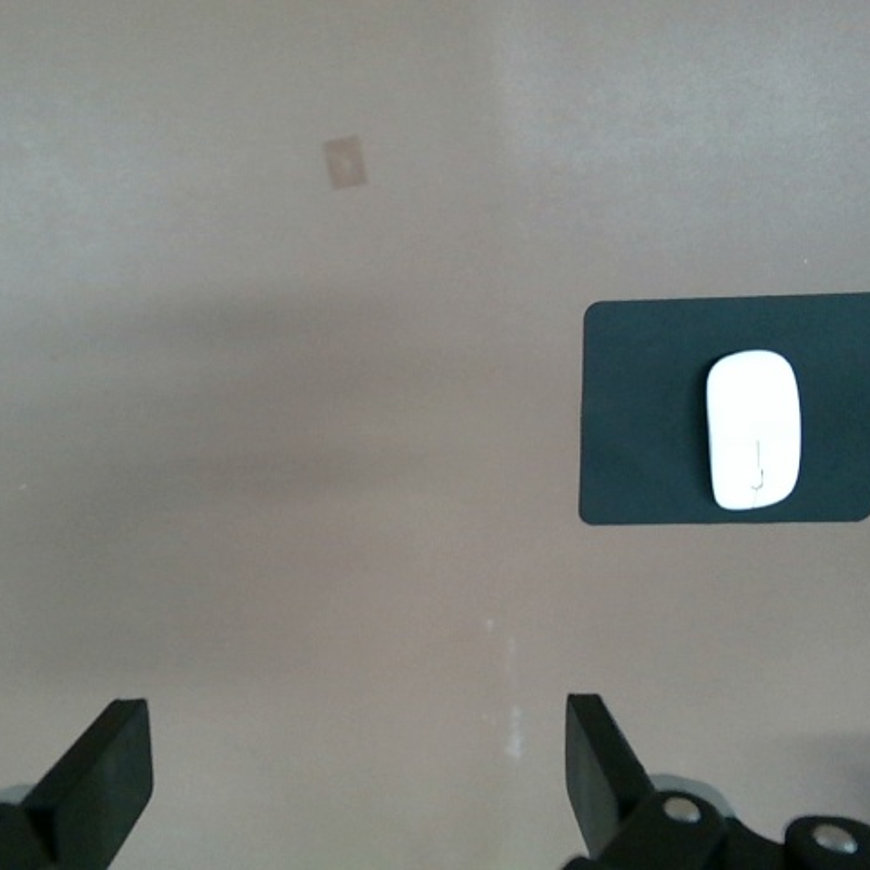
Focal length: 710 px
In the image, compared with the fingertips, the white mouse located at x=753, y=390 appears higher.
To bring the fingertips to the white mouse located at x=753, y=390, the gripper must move 23.7 cm right, 7.0 cm up and 30.2 cm forward.
